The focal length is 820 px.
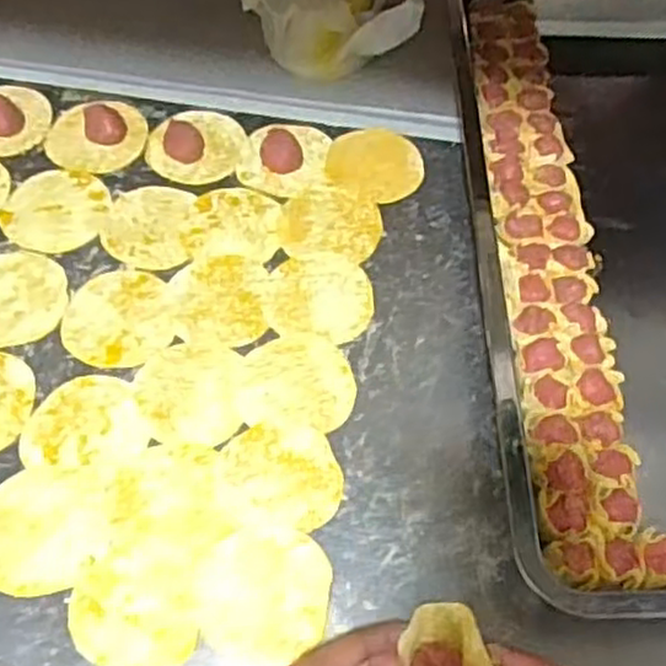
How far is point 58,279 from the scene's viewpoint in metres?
0.630

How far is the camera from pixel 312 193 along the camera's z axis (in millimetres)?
680

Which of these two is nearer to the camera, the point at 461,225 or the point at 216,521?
the point at 216,521

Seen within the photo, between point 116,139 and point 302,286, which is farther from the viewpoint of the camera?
point 116,139

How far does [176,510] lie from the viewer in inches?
20.86

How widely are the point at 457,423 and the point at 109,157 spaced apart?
1.194 ft

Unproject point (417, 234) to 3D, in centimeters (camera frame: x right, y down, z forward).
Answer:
(6.8, -7.9, 66.0)

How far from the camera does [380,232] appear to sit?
2.163 ft

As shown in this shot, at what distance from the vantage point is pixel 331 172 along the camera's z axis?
694mm

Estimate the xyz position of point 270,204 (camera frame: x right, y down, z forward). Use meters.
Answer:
(-0.050, -0.104, 0.673)

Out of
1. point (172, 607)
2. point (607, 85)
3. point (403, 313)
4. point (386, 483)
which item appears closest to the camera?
point (172, 607)

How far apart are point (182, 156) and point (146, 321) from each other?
0.162 metres

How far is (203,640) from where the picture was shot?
19.10 inches

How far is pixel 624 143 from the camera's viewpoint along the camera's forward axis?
31.24 inches

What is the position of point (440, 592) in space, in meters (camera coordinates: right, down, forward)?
(0.067, 0.161, 0.504)

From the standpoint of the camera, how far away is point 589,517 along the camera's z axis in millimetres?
499

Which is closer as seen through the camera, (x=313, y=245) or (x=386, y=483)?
(x=386, y=483)

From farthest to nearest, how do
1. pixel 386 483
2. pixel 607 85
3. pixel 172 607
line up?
pixel 607 85 > pixel 386 483 > pixel 172 607

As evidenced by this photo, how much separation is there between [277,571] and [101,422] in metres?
0.162

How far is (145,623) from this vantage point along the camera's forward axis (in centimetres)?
49.0

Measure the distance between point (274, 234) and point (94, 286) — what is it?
5.66 inches

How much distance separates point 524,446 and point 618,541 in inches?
3.16

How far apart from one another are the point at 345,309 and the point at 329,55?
26.9 cm
